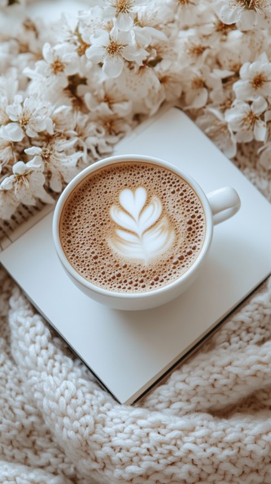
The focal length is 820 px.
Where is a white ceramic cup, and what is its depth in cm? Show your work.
Pixel: (166, 293)
Endpoints: (71, 278), (237, 193)
Size in the image = sqrt((237 - 71)**2 + (278 - 193)**2) = 186 px
True size ~ 11.7 cm
Depth = focal length * true size / size in the image = 820 * 11.7 / 186 = 51.6 cm
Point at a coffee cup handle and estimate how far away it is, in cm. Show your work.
Pixel: (223, 203)
Endpoints: (215, 225), (230, 186)
Size in the image = sqrt((230 - 215)**2 + (225 - 186)**2) = 42 px
True size ~ 2.6 cm
Depth = focal length * true size / size in the image = 820 * 2.6 / 42 = 50.8 cm
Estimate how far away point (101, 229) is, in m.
0.528
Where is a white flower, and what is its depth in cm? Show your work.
Pixel: (114, 51)
Endpoints: (89, 47), (145, 56)
Size in the image = sqrt((145 - 89)**2 + (56 - 47)**2) = 57 px
True size ~ 3.8 cm
Depth = focal length * true size / size in the image = 820 * 3.8 / 57 = 54.7 cm
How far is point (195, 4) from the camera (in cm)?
57.7
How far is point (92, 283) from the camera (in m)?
0.512
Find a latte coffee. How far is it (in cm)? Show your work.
Pixel: (132, 226)
Endpoints: (59, 233), (205, 219)
Size in the image = sqrt((205 - 59)**2 + (233 - 219)**2) = 147 px
True size ~ 9.4 cm
Depth = focal length * true size / size in the image = 820 * 9.4 / 147 = 52.4 cm
